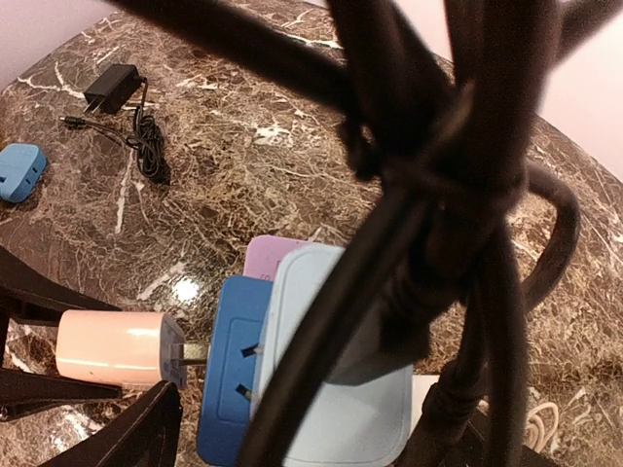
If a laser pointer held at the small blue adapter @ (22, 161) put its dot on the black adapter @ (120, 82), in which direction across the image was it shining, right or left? Right
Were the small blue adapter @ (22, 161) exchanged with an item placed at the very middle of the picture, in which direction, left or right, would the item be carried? Left
